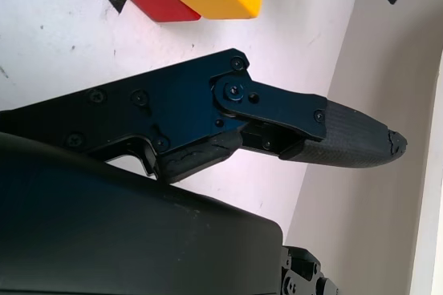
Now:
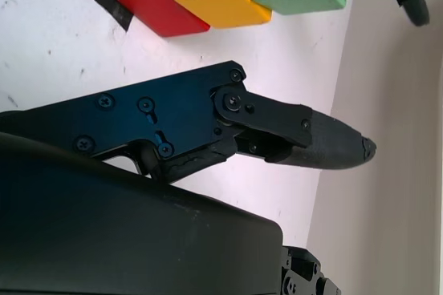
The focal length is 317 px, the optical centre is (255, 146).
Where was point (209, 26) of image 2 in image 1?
[199, 15]
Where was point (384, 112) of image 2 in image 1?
[375, 114]
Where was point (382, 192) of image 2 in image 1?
[365, 192]
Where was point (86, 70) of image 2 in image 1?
[76, 47]
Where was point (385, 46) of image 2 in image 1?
[384, 48]
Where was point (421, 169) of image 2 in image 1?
[406, 173]
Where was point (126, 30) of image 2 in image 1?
[119, 11]
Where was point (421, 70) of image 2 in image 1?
[417, 75]
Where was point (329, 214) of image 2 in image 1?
[312, 208]
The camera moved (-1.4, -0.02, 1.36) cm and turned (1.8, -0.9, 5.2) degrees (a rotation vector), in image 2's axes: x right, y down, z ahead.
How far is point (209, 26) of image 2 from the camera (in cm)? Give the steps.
Same point in image 1: (199, 15)
Lens distortion: small
With the camera's turn undone = (199, 15) rotated by (-1.8, 0.9, -5.2) degrees = (194, 32)
Disparity in x = 194 - 209 = -15 px
Pixels from centre = 194 - 255 = -61 px
Depth = (focal length * move right - pixels from centre * move ahead) / disparity = (317 * (-1.4) - (-61) * 1.36) / (-15) = (-443.8 - (-82.96)) / (-15) = -360.84 / (-15) = 24.1 cm
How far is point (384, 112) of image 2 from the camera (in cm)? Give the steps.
Same point in image 1: (375, 114)
Lens distortion: small
With the camera's turn undone = (375, 114) rotated by (-1.8, 0.9, -5.2) degrees = (377, 113)
Disparity in x = 377 - 384 = -7 px, too small to triangulate
Depth ≈ 98.1 cm
